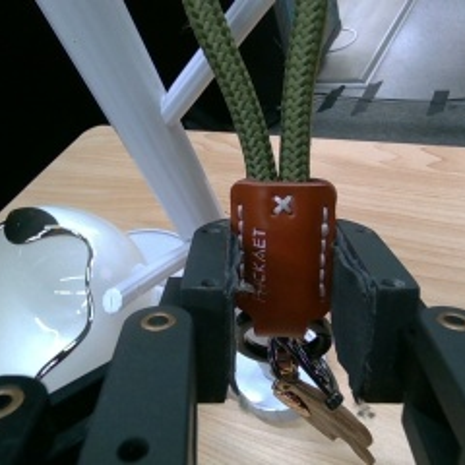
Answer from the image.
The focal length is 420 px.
Q: Checking: how far is the brown leather tag seen at (283, 212) from my camera right now?
a: 186 mm b: 86 mm
A: b
Q: How long is the brown leather tag seen at (283, 212) please?
a: 16 mm b: 65 mm c: 32 mm
A: c
Q: Please work out how wide the brown leather tag seen at (283, 212) is. In millimetres, please.
A: 19 mm.
